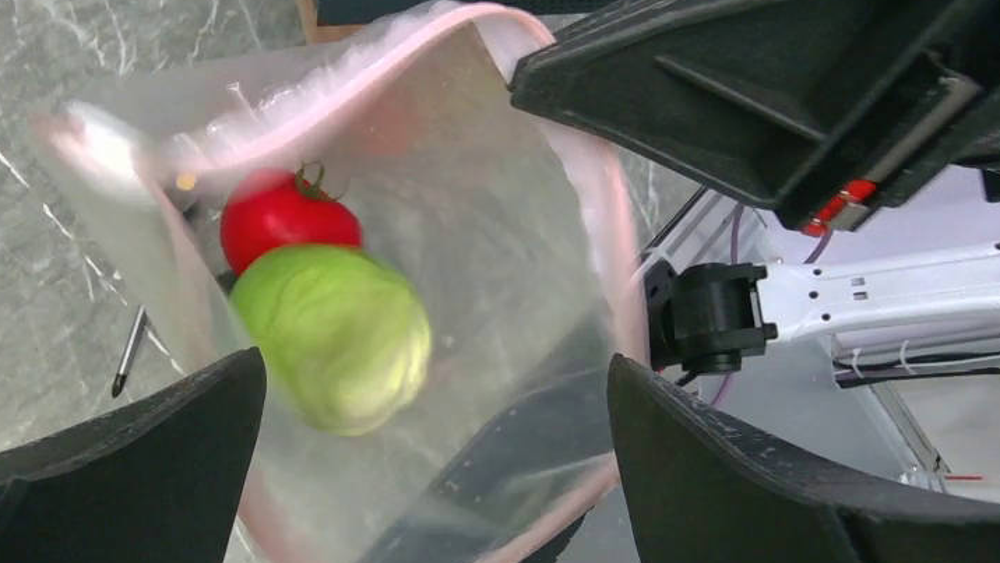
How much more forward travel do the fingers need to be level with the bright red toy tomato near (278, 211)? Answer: 5.9 in.
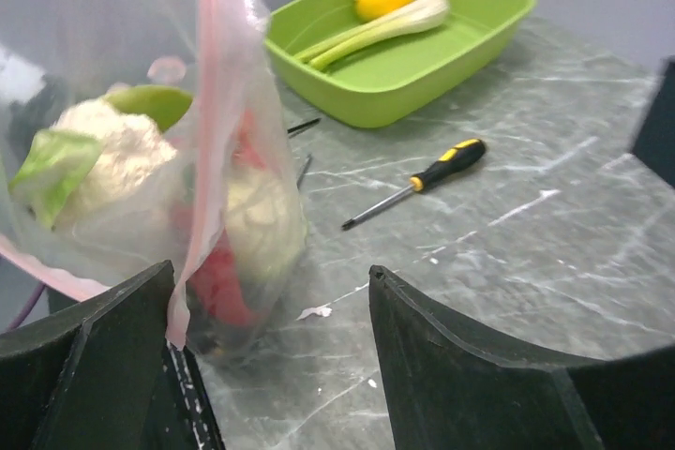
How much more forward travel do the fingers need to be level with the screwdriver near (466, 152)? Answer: 11.1 in.
